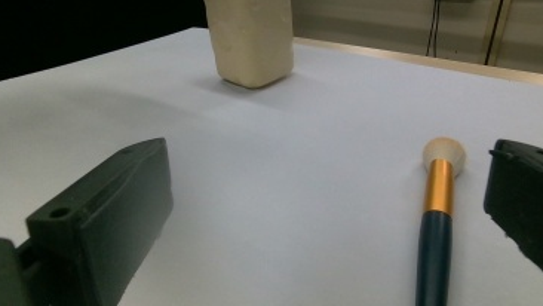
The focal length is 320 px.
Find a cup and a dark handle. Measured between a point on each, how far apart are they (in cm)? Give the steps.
Cup: at (248, 6), depth ≈ 33.6 cm
Dark handle: at (432, 268), depth ≈ 15.8 cm
Difference across the image ≈ 22.8 cm
Depth difference = 33.6 − 15.8 = 17.8 cm
Total distance = √(difference across the image² + depth difference²) = √(22.8² + 17.8²) = 28.9 cm
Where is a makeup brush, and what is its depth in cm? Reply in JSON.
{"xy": [442, 153], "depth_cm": 22.3}
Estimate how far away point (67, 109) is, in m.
0.372
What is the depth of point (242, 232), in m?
0.201
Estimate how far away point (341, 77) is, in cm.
40.6
